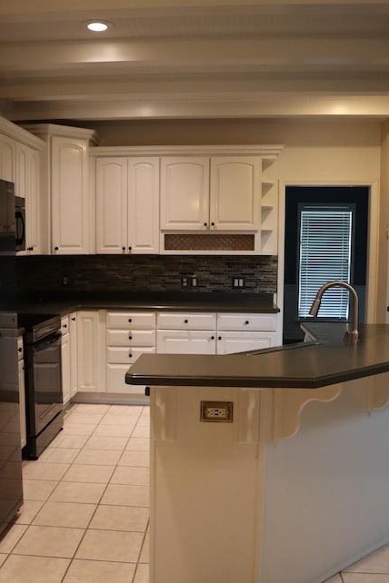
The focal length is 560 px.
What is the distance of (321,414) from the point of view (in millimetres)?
2362

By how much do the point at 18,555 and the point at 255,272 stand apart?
353cm

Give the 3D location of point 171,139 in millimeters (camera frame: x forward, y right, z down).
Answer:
(5405, -225, -1452)

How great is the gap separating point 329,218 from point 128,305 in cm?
225

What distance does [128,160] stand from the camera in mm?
5099

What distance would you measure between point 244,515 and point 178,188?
343cm

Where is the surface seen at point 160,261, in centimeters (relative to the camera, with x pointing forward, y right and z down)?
(552, -34, -30)

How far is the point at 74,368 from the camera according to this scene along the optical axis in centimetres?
487

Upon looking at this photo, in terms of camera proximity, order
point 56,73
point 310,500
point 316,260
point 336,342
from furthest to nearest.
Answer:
point 316,260 → point 56,73 → point 336,342 → point 310,500

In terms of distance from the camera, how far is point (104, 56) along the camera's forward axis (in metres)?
3.34

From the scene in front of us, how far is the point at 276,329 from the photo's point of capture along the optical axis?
501 centimetres

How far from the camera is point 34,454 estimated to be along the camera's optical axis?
378 centimetres

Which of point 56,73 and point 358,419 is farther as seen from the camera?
point 56,73

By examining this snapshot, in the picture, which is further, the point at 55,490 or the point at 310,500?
the point at 55,490

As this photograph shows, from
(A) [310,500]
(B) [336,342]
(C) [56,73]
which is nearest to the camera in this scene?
(A) [310,500]

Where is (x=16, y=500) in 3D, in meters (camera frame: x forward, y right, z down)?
(2.94, -0.95, 1.12)

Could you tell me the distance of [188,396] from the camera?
2.12 meters

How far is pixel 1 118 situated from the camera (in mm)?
3867

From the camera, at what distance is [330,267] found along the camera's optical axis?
581 cm

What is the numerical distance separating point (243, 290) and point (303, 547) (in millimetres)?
3334

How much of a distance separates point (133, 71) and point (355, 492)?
2.90m

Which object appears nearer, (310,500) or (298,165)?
(310,500)

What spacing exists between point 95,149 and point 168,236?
1.03 m
